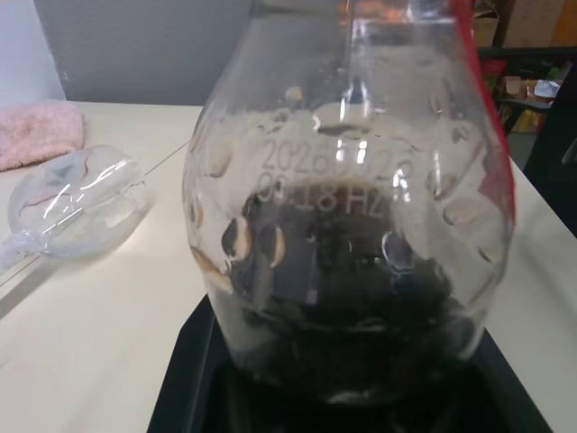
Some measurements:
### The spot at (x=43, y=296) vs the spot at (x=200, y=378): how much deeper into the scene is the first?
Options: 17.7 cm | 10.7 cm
17.7 cm

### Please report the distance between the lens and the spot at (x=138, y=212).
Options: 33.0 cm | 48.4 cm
33.0 cm

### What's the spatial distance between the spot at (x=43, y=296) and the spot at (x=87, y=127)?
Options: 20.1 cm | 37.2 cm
37.2 cm

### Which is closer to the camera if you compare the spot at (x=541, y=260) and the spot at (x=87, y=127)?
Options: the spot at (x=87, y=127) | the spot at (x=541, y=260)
the spot at (x=541, y=260)

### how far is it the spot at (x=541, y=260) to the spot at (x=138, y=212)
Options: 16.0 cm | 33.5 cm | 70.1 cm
33.5 cm

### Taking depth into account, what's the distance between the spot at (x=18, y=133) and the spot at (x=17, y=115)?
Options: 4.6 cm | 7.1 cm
7.1 cm

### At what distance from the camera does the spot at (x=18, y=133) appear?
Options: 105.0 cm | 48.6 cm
48.6 cm

